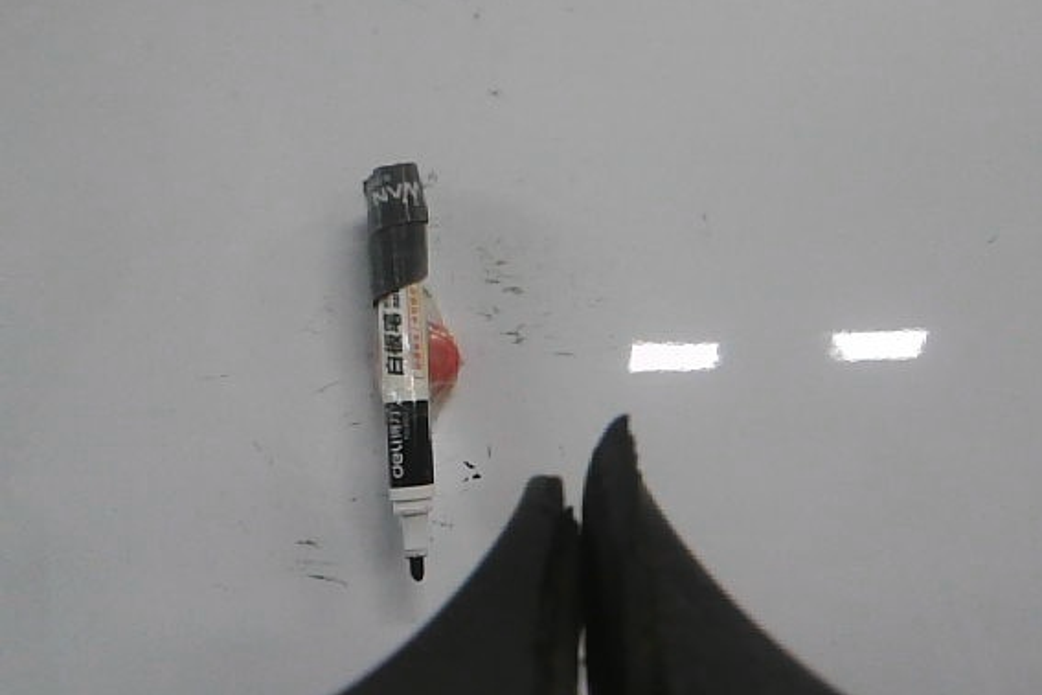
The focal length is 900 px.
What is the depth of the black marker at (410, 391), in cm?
29.3
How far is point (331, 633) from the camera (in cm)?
31.6
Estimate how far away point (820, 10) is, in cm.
34.0
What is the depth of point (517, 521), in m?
0.111
